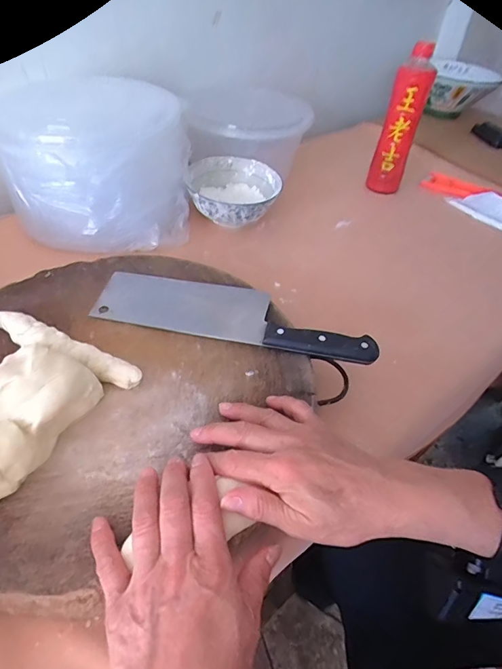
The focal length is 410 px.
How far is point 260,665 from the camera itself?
79.6 cm

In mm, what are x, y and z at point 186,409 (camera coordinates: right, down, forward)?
(-56, 65, 354)

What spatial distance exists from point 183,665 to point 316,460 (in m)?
0.14

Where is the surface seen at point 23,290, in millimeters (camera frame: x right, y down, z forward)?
(-246, -48, 443)

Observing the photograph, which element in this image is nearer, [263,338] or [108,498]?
[108,498]

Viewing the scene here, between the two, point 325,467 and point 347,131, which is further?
point 347,131

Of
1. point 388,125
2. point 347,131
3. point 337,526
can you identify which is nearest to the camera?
point 337,526

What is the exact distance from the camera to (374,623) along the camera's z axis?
0.43 m

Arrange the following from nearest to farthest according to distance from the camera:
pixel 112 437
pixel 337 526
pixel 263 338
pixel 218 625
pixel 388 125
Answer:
1. pixel 218 625
2. pixel 337 526
3. pixel 112 437
4. pixel 263 338
5. pixel 388 125

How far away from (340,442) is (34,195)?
0.47m

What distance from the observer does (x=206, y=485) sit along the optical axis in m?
0.28

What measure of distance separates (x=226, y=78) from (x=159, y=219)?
0.38m

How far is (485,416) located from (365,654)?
3.248ft

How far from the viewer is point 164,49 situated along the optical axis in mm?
727

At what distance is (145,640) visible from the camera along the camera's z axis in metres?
0.21

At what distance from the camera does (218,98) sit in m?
0.77

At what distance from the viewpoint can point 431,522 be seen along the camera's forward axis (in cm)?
26.3

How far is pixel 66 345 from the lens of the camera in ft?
1.17

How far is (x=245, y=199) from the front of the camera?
2.207 feet

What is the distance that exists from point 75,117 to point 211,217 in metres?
0.21

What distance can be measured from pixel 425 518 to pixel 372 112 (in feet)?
3.65

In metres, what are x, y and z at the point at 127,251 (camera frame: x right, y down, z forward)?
(-0.172, -0.116, 0.572)
